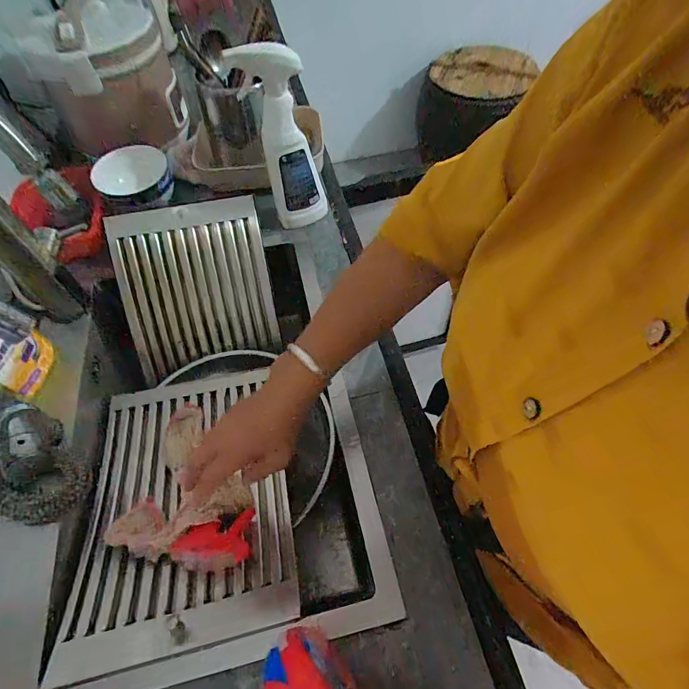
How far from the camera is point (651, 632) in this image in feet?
0.62

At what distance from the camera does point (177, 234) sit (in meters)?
0.66

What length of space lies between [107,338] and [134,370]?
2.46 inches

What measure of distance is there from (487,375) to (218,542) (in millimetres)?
354

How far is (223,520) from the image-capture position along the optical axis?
459 millimetres

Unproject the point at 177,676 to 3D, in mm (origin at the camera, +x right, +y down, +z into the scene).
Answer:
(-155, 309, 378)

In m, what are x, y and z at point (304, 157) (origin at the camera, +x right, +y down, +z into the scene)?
(-0.061, -0.285, 0.619)

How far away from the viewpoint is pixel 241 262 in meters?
0.73

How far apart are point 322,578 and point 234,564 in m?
0.18

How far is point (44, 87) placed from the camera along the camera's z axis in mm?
667

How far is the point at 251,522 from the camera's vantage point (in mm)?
468

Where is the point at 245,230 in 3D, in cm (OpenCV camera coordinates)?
(-16.9, -19.4, 69.1)

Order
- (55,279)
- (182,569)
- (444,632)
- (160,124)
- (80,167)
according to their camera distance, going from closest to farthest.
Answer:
(444,632), (182,569), (55,279), (80,167), (160,124)

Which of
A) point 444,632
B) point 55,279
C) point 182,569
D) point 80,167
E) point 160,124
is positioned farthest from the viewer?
point 160,124

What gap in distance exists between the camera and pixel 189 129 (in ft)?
2.68

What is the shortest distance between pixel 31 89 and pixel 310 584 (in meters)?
0.90

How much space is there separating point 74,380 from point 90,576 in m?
0.28

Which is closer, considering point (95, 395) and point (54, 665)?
point (54, 665)

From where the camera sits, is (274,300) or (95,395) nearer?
(95,395)

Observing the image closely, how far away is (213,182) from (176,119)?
18.5 centimetres

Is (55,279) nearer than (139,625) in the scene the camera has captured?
No

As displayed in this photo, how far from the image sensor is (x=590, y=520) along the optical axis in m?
0.22

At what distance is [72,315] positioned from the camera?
1.959ft
